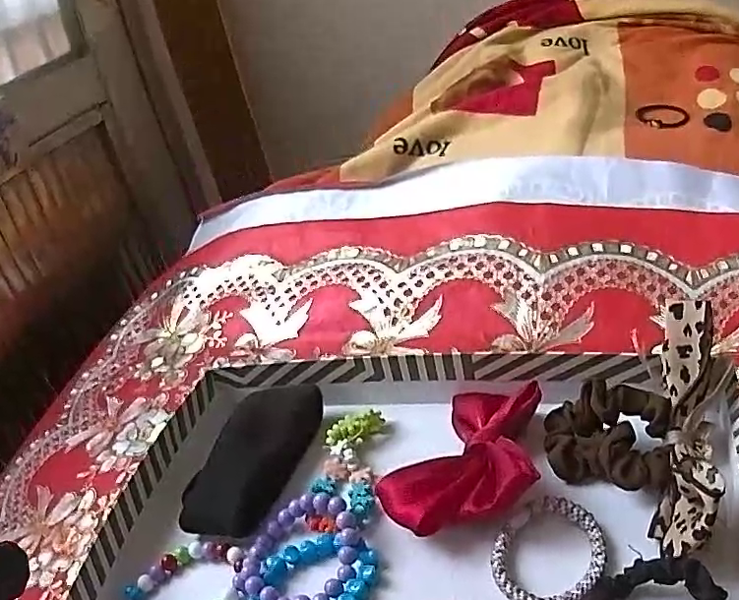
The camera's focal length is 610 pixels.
Q: I'd like the distance from the camera to point 227,558. Measure in inches. Digits only.
A: 11.5
Q: I'd like the distance from the camera to point 648,507. Measure in inches. Digits only.
A: 10.1
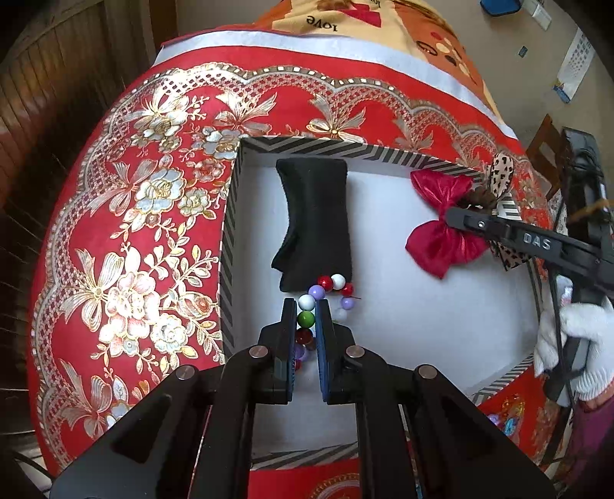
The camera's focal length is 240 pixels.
Q: I'd like the distance from the camera to point 184,397. Measure in inches. Digits only.
A: 2.2
Q: I'd like the distance from the camera to point 233,433. Measure in inches. Digits only.
A: 1.8
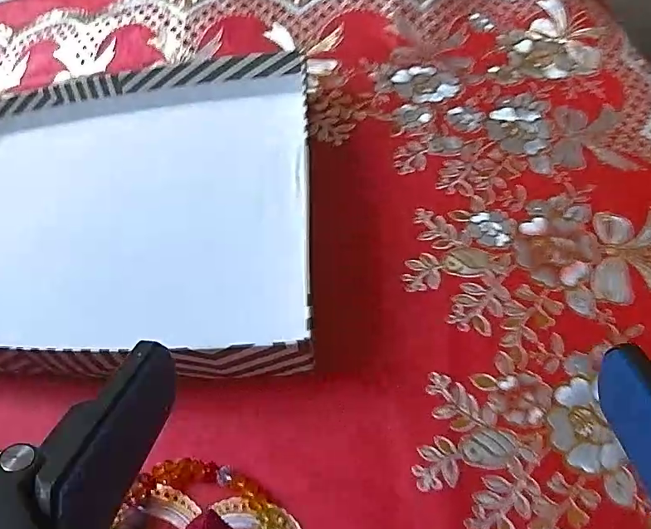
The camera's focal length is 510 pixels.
Q: I'd like the distance from the camera to point 159,284. Measure in inches. Digits only.
A: 11.0
Q: I'd like the distance from the camera to point 607,467. Measure in inches. Digits only.
A: 7.8
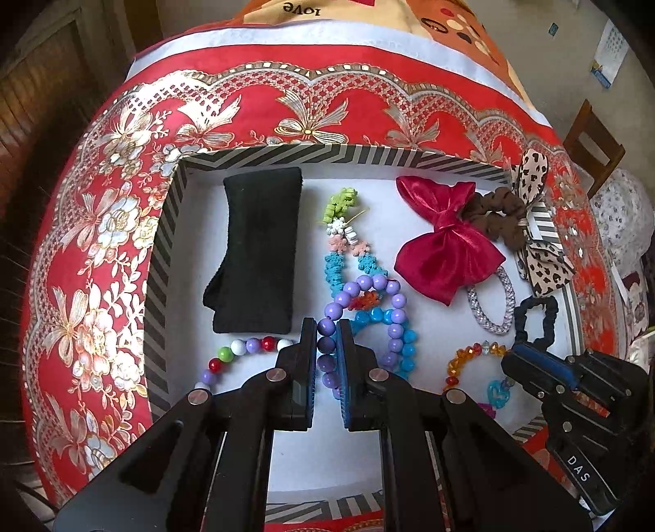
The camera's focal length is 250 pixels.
Q: I'd like the distance from the camera to point 201,183. Measure in inches. Digits only.
A: 6.5
Q: I'd like the distance from the camera to point 277,309. Measure in inches. Digits only.
A: 5.1
